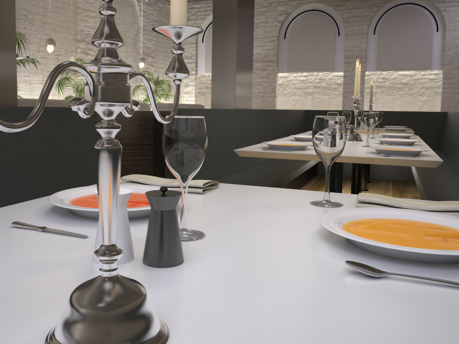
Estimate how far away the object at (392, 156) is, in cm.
241.4
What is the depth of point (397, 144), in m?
3.16
